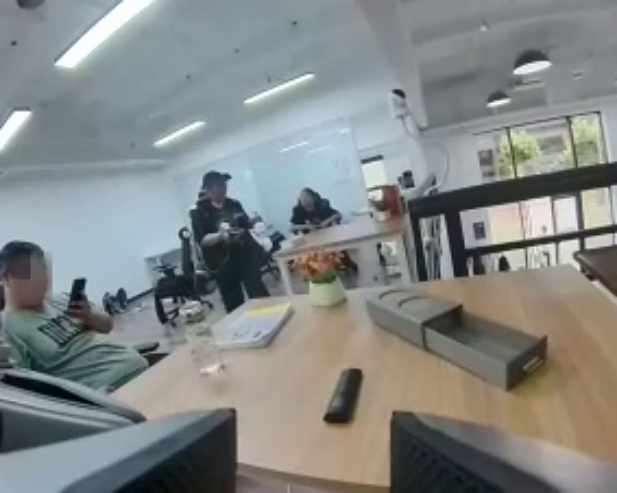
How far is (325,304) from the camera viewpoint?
106.7 centimetres

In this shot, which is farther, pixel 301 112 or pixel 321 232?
pixel 301 112

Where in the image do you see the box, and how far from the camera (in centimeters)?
(458,326), 67.1 centimeters

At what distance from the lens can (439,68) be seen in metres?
5.69

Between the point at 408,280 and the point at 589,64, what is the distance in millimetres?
6370

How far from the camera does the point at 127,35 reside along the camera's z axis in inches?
134.75

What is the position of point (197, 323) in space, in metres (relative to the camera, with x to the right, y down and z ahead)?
(-0.274, 0.189, 0.773)

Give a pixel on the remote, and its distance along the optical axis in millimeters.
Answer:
(345, 395), 543 millimeters

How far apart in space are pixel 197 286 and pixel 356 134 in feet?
12.25

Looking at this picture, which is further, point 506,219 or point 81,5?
point 506,219

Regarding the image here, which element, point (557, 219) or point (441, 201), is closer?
point (441, 201)

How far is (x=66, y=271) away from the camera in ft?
16.11

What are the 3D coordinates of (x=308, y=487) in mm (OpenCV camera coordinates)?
(-2, 333, 392)

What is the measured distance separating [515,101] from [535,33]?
1518 millimetres

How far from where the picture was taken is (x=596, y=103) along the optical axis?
5111 millimetres

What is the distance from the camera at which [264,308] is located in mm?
1140

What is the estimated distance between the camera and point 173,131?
20.463 feet

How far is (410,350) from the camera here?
0.66 m

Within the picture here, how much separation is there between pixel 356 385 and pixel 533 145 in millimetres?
7215
